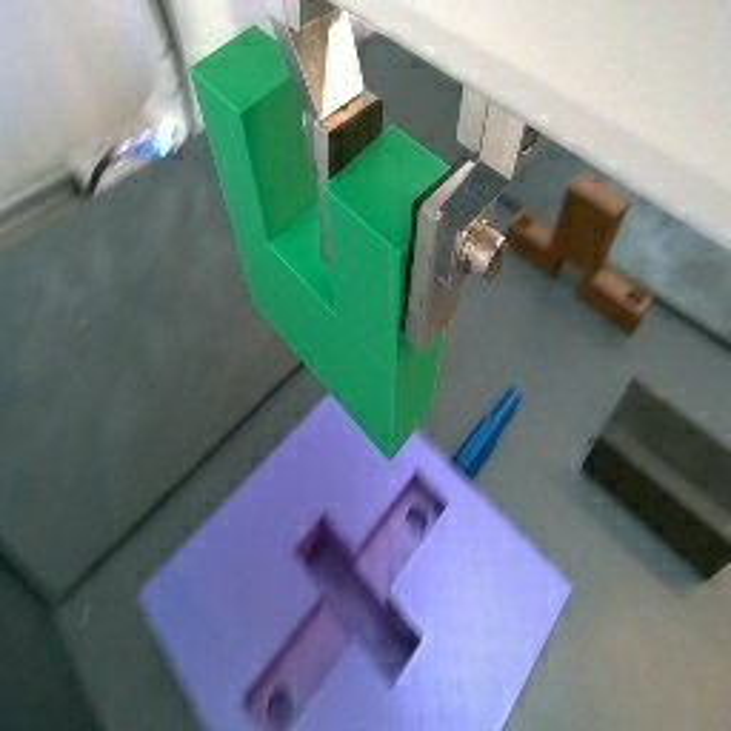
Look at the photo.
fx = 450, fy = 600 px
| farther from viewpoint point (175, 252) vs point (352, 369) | point (175, 252) |
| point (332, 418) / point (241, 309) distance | 13.7 centimetres |
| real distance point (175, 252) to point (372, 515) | 26.1 centimetres |
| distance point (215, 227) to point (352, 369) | 31.9 centimetres |
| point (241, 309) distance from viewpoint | 46.1 centimetres |
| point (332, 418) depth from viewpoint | 40.4 centimetres |
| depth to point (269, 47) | 16.5 centimetres |
